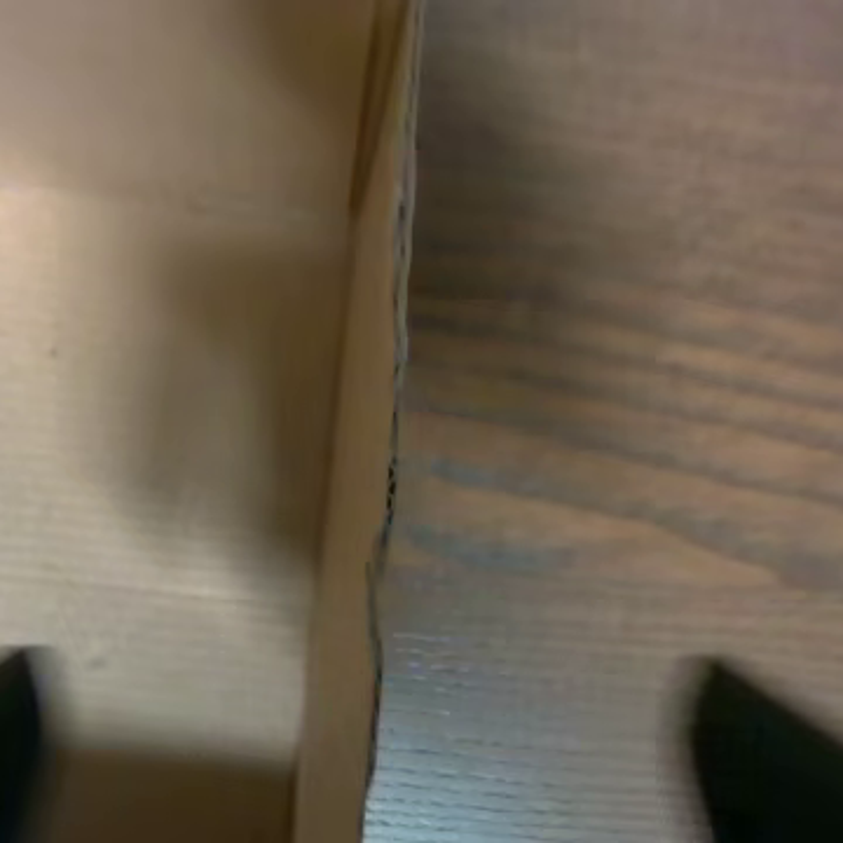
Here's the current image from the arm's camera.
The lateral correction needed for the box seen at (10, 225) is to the left.
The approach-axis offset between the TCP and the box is 4.9 inches.
